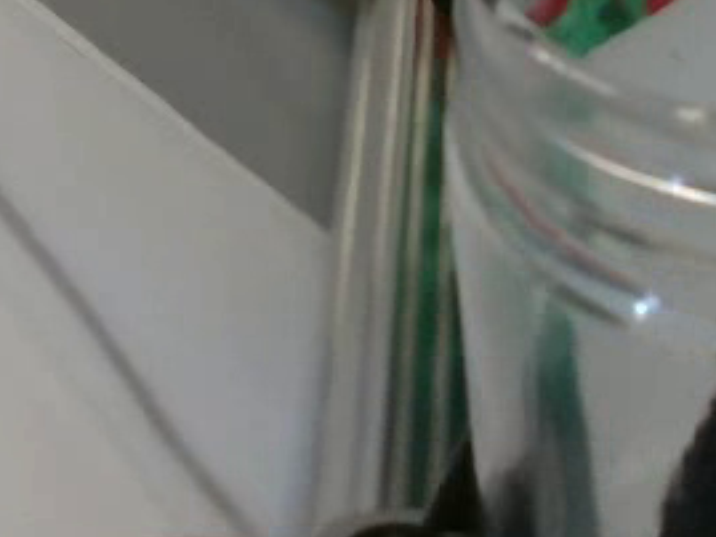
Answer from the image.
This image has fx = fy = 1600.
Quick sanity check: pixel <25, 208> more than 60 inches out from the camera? no
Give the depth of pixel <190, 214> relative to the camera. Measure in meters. 0.939
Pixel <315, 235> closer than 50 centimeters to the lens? no
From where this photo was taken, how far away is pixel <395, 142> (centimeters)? 103.7
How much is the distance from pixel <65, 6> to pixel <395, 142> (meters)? 0.226
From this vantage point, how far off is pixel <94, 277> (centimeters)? 85.2
